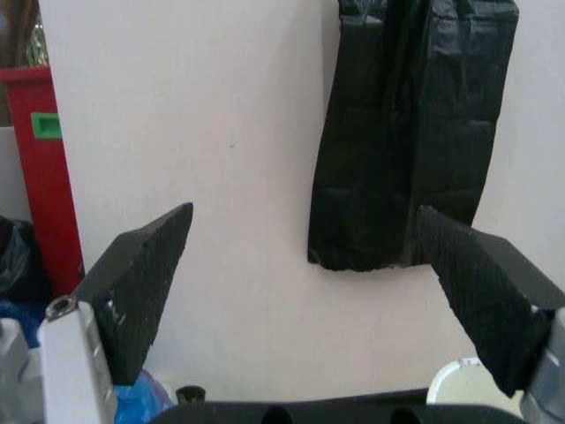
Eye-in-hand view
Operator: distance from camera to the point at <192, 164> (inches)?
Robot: About 19.7 in
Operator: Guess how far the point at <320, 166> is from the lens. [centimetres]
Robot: About 49.1 cm
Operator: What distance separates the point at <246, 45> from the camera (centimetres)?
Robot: About 46.3 cm
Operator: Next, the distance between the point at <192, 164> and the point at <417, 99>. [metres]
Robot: About 0.378 m
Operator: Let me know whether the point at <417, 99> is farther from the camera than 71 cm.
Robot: No
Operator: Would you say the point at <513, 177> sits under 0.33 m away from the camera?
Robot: No
